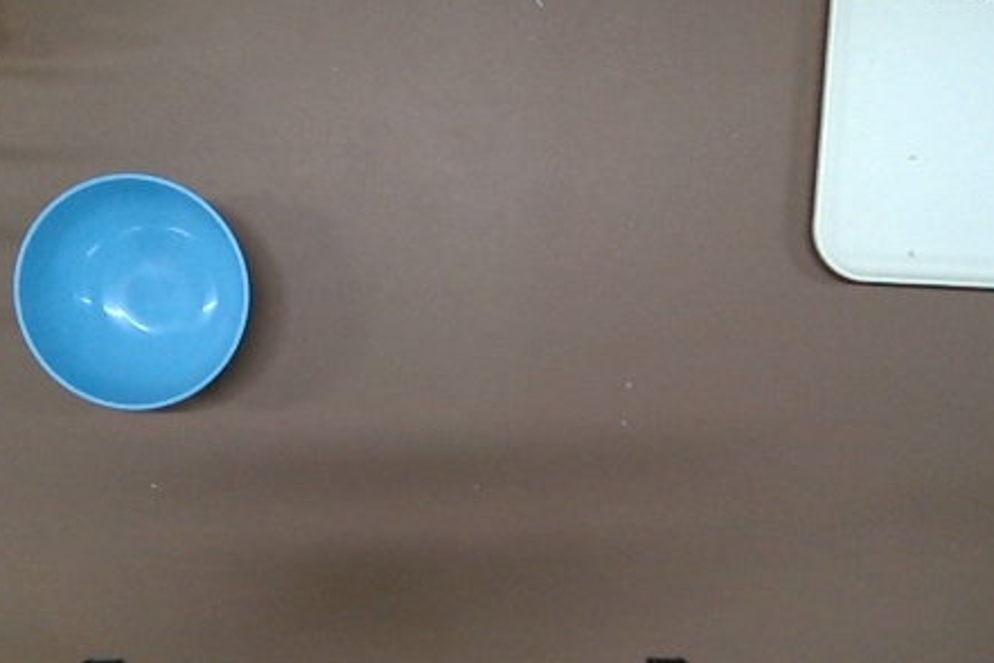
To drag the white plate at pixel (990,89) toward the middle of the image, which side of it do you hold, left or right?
left
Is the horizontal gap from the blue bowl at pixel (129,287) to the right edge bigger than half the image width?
yes
